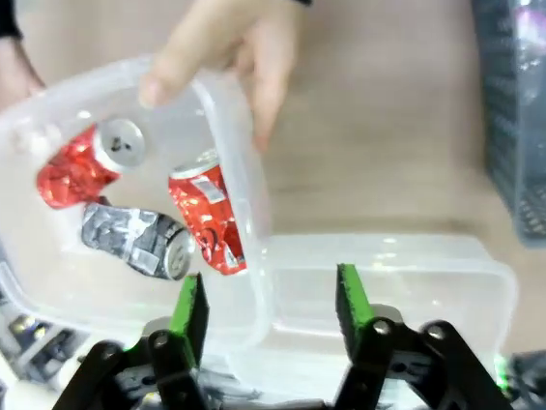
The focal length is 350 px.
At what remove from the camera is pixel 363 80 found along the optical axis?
0.336 meters

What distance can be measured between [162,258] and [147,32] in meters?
0.270

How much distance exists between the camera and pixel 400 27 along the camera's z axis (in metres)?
0.304

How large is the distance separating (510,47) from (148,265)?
348 millimetres

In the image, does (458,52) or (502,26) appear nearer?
(502,26)

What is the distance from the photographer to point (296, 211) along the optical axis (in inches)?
16.42

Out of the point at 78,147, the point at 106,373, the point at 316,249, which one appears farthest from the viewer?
the point at 316,249

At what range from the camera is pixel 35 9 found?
15.29 inches

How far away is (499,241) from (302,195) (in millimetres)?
247

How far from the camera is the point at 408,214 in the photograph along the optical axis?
0.381 m

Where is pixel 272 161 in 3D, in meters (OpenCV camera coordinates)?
(-0.001, -0.049, 0.399)

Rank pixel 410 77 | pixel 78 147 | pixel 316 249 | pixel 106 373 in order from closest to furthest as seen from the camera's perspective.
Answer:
1. pixel 106 373
2. pixel 78 147
3. pixel 410 77
4. pixel 316 249

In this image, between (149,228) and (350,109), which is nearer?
(149,228)

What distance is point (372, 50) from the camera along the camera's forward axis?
12.64 inches

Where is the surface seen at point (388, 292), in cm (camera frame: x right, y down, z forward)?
(14.9, 11.2, 42.6)

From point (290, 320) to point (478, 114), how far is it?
366 mm

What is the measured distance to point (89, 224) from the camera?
321 millimetres

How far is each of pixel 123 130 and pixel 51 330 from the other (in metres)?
2.009

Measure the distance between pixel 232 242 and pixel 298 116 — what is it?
0.167m

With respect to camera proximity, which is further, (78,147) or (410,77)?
(410,77)

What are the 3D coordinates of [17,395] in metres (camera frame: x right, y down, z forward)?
(-0.545, 0.413, 0.529)

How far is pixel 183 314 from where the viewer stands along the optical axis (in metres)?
0.116

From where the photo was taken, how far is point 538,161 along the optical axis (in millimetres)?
308
